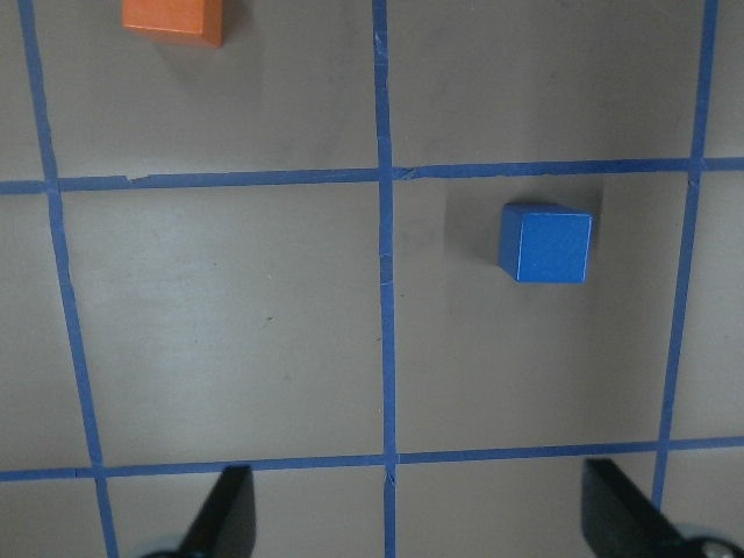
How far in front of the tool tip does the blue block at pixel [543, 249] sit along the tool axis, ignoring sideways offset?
217 mm
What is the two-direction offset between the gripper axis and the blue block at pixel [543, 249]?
Right: 103 mm, up: 54 mm
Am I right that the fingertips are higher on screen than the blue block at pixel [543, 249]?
No
